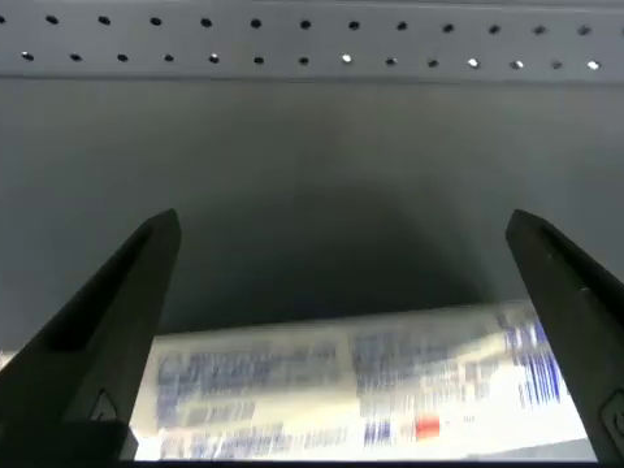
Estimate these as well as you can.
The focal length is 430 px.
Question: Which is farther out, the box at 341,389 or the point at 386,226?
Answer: the point at 386,226

